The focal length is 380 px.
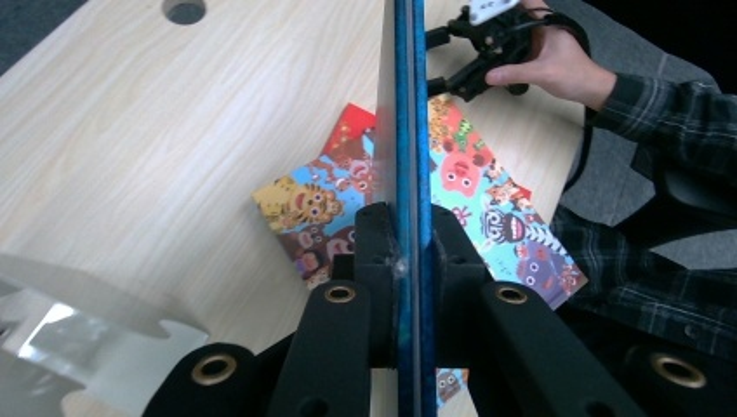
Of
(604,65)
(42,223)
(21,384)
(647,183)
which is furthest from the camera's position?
(604,65)

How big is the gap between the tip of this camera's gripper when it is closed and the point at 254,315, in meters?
0.300

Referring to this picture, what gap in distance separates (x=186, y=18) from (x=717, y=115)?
0.594 m

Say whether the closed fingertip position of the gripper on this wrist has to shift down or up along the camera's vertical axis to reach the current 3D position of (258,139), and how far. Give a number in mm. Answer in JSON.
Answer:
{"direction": "up", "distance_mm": 83}

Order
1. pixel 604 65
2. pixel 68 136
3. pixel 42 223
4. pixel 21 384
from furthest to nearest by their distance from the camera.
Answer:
1. pixel 604 65
2. pixel 68 136
3. pixel 42 223
4. pixel 21 384

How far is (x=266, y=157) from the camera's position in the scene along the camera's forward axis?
1.368ft

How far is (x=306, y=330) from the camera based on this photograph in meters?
0.063

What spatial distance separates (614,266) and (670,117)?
0.207 meters

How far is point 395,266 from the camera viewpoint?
8.4 centimetres

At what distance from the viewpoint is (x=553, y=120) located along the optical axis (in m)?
0.501

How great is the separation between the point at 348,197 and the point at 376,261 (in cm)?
30.5

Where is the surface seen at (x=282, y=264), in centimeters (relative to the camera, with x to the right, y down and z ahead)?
(-8.7, 5.9, 38.8)

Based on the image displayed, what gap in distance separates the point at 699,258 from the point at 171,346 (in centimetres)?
161.0

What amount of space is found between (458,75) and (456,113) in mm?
43

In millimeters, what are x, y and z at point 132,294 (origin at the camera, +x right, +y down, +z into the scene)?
(-222, 82, 354)

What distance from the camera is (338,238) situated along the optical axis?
1.220 feet

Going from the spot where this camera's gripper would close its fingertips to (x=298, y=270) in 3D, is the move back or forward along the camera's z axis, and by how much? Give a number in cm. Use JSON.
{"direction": "forward", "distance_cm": 24.5}

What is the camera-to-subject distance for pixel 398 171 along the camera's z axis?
91 millimetres

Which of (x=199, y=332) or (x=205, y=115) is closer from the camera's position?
(x=199, y=332)

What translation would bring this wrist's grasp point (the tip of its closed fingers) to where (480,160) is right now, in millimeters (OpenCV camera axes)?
(119, -60, 316)

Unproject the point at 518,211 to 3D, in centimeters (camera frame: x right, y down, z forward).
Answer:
(16.9, 0.4, 41.7)

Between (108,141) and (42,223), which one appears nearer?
(42,223)

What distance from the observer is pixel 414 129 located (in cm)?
9.3

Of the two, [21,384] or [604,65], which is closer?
[21,384]

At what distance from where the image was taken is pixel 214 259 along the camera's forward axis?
14.82 inches

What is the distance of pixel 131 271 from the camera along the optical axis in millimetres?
359

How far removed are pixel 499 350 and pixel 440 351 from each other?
0.069 feet
